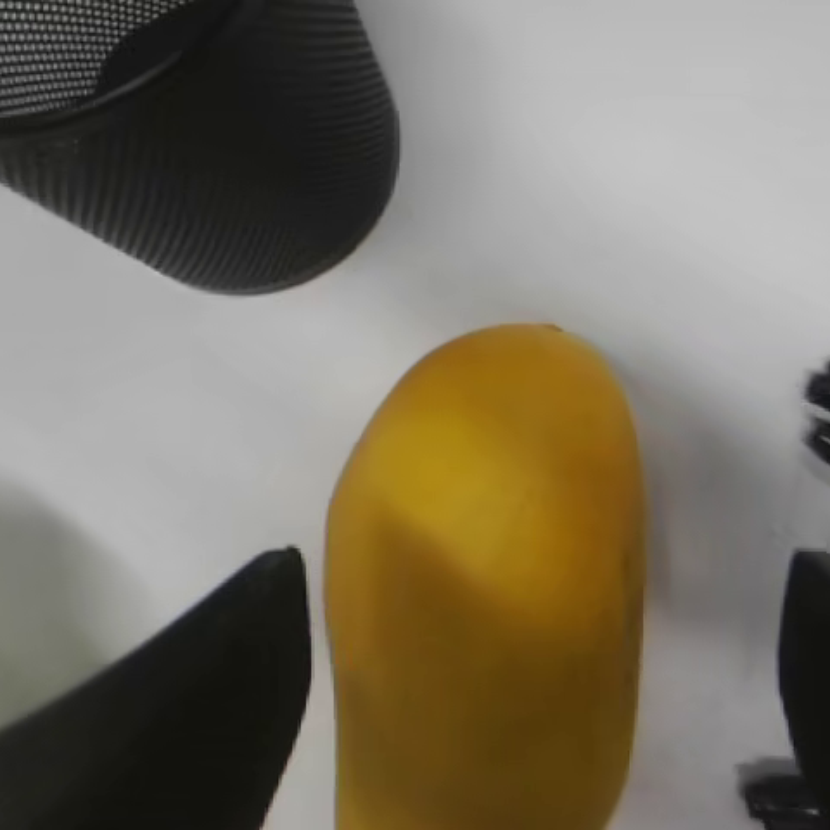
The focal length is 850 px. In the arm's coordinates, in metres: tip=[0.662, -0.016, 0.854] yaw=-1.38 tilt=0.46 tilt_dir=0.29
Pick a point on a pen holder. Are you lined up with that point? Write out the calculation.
Pen holder: at (194, 139)
Where the gripper would land: (550, 552)
Error right in the picture ~ -0.052 m
Error up in the picture ~ 0.068 m
Picture right, in the arm's axes = (cos(yaw), sin(yaw)) = (cos(-1.38), sin(-1.38)) = (0.190, -0.982)
Picture up, in the arm's axes = (-sin(yaw), cos(yaw)) = (0.982, 0.190)
Move = error right * picture right + error up * picture up = -0.052 * (0.190, -0.982) + 0.068 * (0.982, 0.190) = (0.057, 0.064) m
Goal = tip + move = (0.662, -0.016) + (0.057, 0.064) = (0.719, 0.048) m
Distance to move = sqrt(0.057**2 + 0.064**2) = 0.086 m
Lined up (within 0.02 m)? 0.086 >= 0.02, so no
